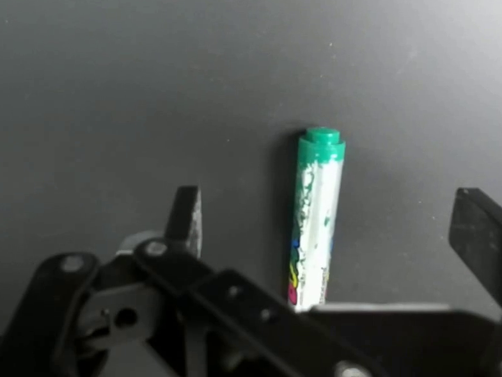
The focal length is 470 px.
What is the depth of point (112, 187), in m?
0.213
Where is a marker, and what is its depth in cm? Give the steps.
Pixel: (322, 147)
Edge pixels: (294, 218), (334, 221)
Apparent size = √((334 - 294)² + (221 - 218)²) = 40 px
True size ≈ 1.8 cm
Depth = focal length · true size / apparent size = 470 · 1.8 / 40 = 21.1 cm
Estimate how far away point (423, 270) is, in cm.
22.9
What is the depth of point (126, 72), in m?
0.201
